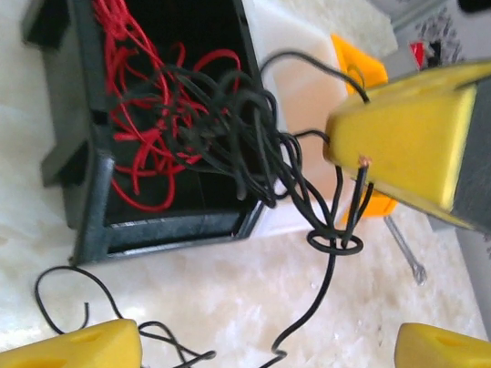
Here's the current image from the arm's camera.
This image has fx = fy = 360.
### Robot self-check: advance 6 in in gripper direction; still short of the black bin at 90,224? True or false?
false

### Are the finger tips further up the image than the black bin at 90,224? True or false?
false

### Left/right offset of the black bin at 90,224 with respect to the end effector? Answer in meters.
0.08 m to the left

